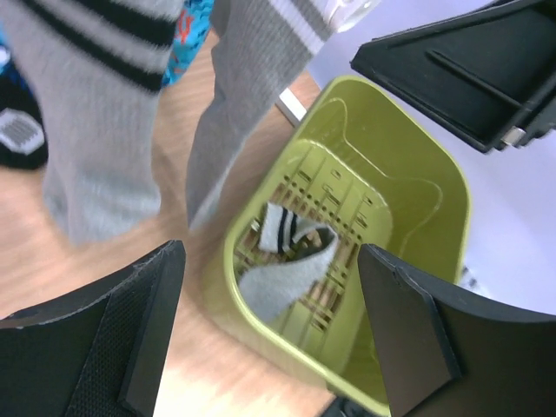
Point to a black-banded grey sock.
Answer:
(95, 113)

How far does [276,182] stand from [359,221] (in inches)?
6.28

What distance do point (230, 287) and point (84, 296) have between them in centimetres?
20.3

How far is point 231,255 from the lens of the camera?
0.293 m

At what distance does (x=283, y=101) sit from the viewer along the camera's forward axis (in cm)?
59.7

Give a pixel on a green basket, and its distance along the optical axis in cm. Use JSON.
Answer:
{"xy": [391, 148], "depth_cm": 54.0}

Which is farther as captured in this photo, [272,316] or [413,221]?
[413,221]

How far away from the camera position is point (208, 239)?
46.6 cm

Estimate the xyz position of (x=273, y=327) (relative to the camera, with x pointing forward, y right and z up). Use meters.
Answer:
(0.444, -0.007, -0.153)

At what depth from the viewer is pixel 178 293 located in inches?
5.58

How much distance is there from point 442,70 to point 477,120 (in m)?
0.028

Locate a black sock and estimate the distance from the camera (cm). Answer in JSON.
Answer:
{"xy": [17, 130], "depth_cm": 35.0}

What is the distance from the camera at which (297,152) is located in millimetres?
565

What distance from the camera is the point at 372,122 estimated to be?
0.522 metres

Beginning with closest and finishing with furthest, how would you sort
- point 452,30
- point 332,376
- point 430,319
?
1. point 430,319
2. point 452,30
3. point 332,376

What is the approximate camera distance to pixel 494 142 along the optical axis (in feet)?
0.504

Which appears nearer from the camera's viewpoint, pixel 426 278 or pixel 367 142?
pixel 426 278

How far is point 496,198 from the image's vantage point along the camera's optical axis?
59.4 cm

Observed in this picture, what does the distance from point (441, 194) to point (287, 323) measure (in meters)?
0.309

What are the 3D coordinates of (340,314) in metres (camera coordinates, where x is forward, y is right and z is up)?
(0.498, 0.091, -0.152)
